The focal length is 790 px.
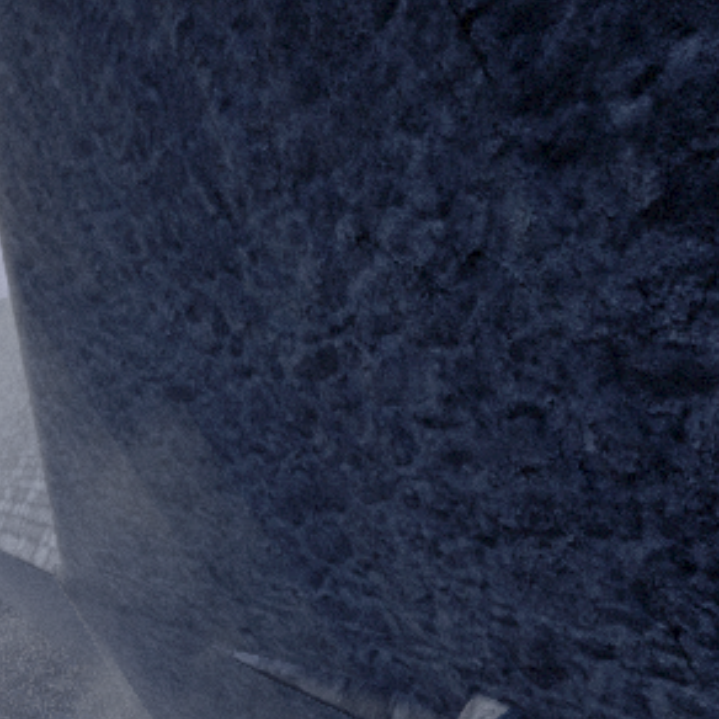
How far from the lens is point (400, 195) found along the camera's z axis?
2661 millimetres

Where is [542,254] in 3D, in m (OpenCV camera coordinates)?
(0.53, -0.29, 2.22)

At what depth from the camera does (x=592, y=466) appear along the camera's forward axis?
2391mm

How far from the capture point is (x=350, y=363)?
3.40 meters

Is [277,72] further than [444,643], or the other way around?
[444,643]

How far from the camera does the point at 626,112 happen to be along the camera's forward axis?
5.98 feet

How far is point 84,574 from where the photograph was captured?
9022 mm

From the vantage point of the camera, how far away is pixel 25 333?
6.97 meters

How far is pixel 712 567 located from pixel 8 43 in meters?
4.77

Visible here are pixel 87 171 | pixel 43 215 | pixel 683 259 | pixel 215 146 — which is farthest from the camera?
pixel 43 215

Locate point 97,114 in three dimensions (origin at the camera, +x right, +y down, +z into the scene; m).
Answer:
(-1.36, -1.28, 4.48)

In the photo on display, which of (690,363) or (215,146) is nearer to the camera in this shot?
(690,363)

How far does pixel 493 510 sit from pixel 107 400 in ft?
13.3

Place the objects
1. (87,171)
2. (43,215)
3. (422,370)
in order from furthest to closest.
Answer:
(43,215) → (87,171) → (422,370)

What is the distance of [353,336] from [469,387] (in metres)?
0.69

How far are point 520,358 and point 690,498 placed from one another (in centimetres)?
68

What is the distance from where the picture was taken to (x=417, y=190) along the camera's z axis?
101 inches

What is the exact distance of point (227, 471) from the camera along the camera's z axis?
202 inches

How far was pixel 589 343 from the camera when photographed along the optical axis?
7.21 feet

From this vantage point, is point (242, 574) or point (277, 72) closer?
point (277, 72)

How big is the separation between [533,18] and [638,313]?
775mm

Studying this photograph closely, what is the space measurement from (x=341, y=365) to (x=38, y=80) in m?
2.74

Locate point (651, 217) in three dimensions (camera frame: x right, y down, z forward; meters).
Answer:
(0.72, -0.34, 1.87)
